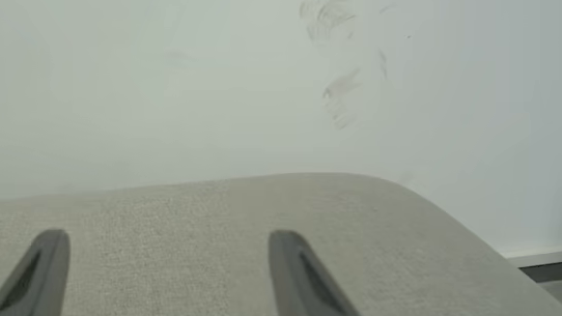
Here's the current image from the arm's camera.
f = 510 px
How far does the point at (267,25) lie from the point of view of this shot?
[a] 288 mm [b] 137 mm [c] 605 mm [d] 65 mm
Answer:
[c] 605 mm
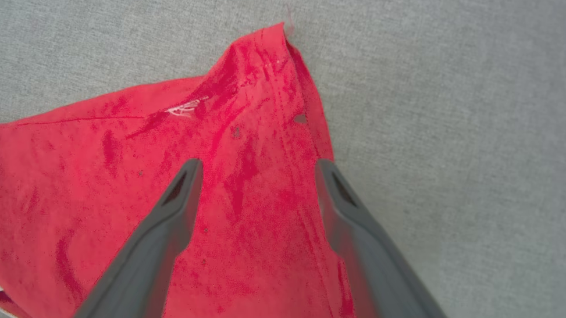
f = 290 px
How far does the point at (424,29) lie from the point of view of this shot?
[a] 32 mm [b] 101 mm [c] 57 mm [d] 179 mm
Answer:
[d] 179 mm
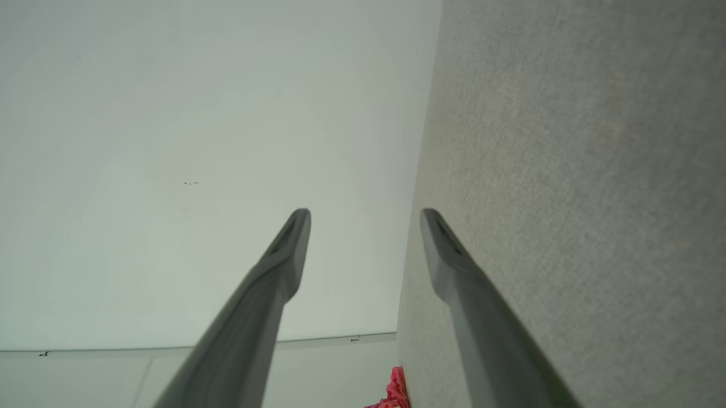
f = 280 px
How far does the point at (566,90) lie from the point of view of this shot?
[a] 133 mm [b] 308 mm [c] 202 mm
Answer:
[a] 133 mm
